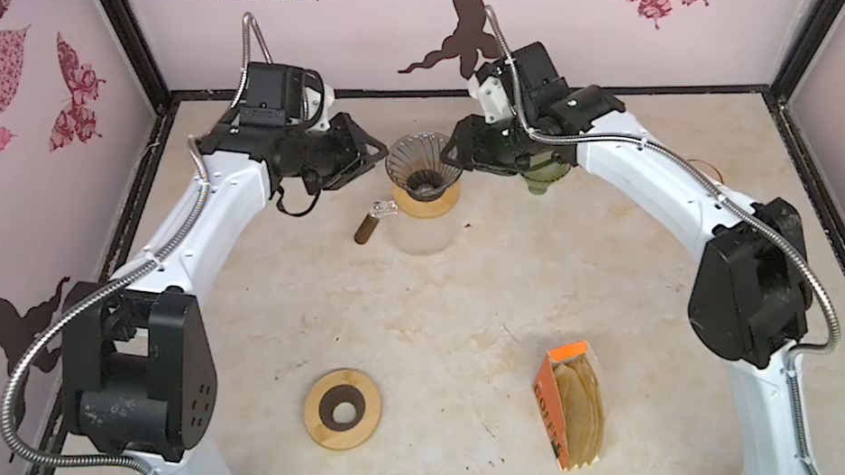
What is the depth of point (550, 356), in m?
0.80
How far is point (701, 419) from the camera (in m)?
0.86
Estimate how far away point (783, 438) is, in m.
0.62
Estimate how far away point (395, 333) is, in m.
0.94
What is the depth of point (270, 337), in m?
0.93
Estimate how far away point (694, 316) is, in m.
0.60
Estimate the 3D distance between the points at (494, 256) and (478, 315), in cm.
10.4
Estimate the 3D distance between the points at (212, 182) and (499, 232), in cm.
55.1
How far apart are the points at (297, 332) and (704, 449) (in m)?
0.57
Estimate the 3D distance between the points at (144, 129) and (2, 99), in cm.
40.0
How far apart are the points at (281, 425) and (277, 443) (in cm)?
2.1
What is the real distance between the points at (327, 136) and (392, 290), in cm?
30.3
